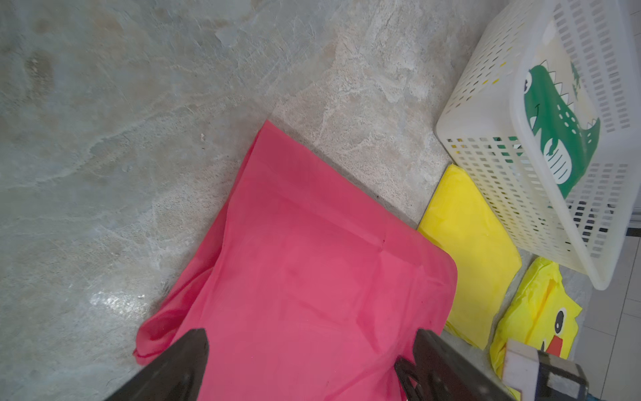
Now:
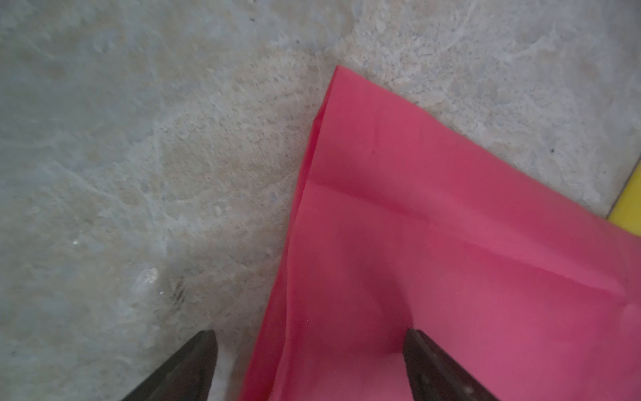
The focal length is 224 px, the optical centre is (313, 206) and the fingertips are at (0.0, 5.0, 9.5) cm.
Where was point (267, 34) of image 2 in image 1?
[211, 154]
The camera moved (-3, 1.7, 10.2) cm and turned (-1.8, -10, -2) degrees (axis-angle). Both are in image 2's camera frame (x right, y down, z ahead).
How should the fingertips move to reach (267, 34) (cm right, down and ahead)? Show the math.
In image 1: (211, 154)
Lens distortion: small
Without the rotation = (211, 154) rotated by (1.8, 10, 2) degrees = (256, 147)
Disparity in y = 147 - 34 = 113 px
Pixels from centre = 147 - 206 = -59 px
Depth = (focal length * move down - pixels from centre * move ahead) / disparity = (224 * 1.7 - (-59) * 10.2) / 113 = (380.8 - (-601.8)) / 113 = 982.6 / 113 = 8.7 cm
Right of the camera ~ -1.8 cm
Down from the camera ~ -6.3 cm
From the fingertips = (right, down, depth) - fingertips = (-1.8, -6.3, 8.7) - (0.0, 5.0, 9.5) = (-1.8, -11.3, -0.8) cm
Between the fingers? no
